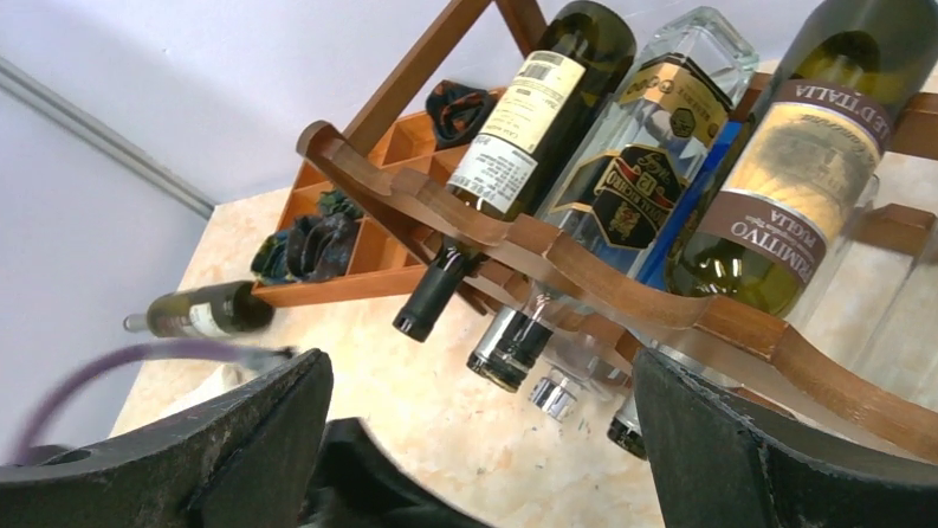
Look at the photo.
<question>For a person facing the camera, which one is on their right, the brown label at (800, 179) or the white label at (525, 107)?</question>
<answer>The white label</answer>
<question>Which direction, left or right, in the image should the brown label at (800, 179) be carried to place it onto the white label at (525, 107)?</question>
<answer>Left</answer>
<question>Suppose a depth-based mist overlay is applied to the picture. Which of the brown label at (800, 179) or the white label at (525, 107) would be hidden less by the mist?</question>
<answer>The brown label</answer>
